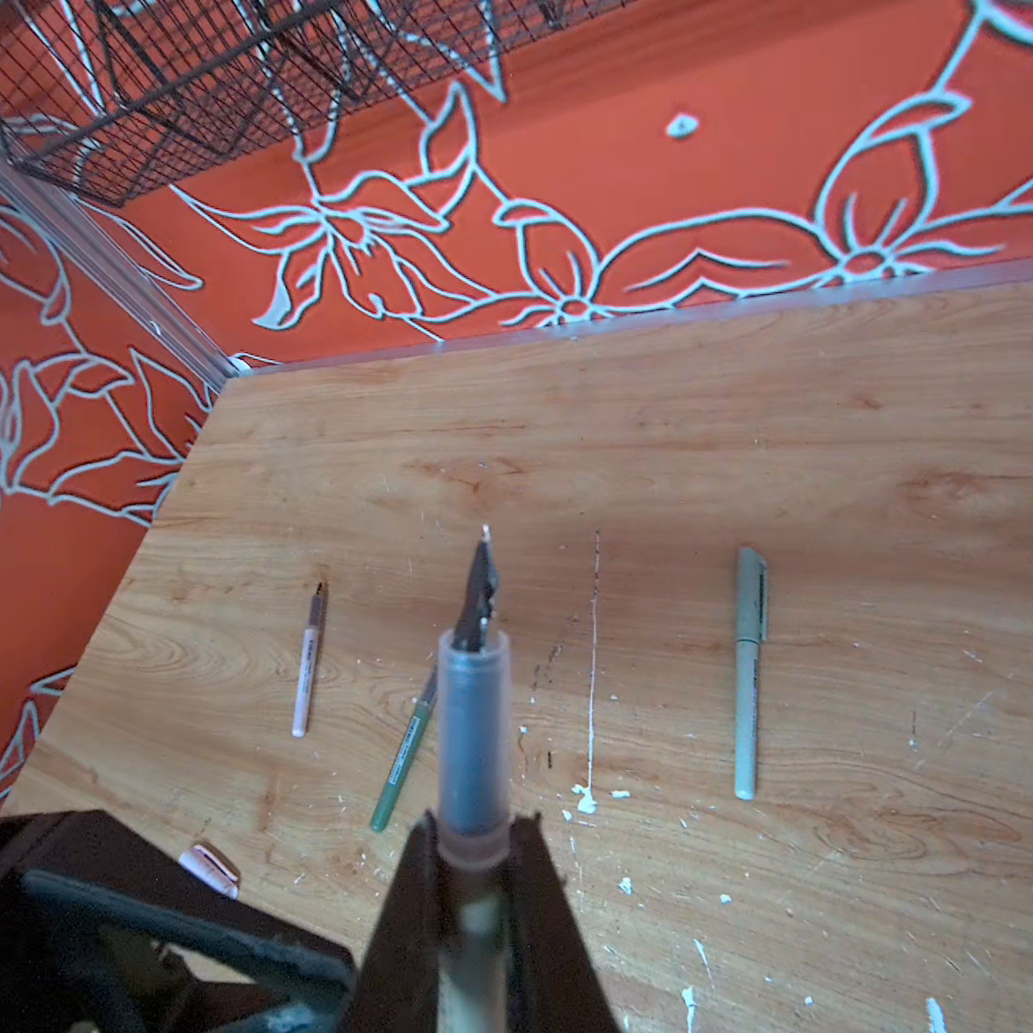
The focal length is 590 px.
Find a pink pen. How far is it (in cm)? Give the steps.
Location: (309, 663)
Edge pixels: (297, 738), (322, 580)
Size in the image = sqrt((322 - 297)^2 + (738 - 580)^2) = 160 px
Physical size: about 12.6 cm
Distance from the camera = focal length * physical size / size in the image = 590 * 12.6 / 160 = 46.5 cm
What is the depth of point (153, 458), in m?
0.752
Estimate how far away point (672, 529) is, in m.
0.414
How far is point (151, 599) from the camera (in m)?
0.629
